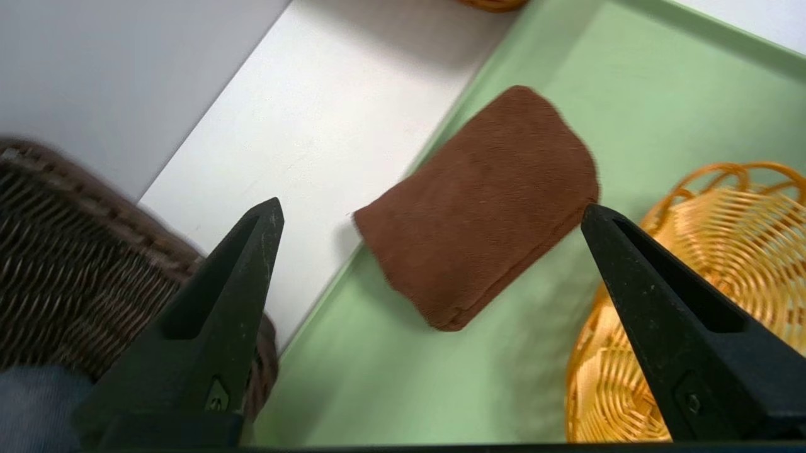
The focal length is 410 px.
the brown cloth near [460, 227] max extent:
0.121 metres
the small round yellow wicker basket near [728, 219] depth:
0.211 metres
distance camera to the brown cloth near [460, 227]:
0.204 metres
the blue-grey cloth near [43, 391] to the small round yellow wicker basket near [728, 219] dist:
0.382 metres
